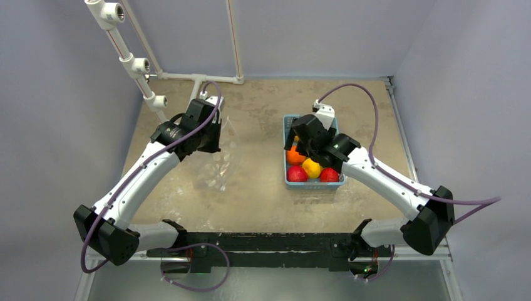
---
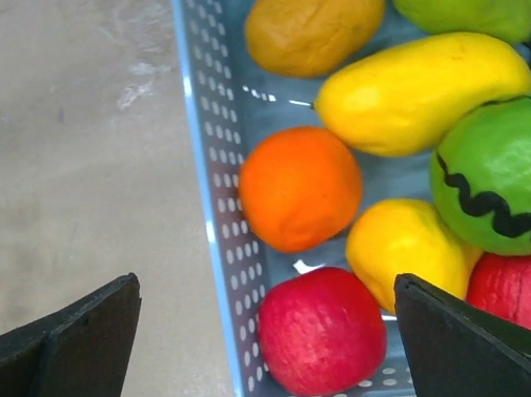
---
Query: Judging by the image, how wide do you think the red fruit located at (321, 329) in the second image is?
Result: roughly 2.9 inches
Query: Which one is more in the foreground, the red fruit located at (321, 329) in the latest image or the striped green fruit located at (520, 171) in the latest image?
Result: It looks like the striped green fruit is nearer.
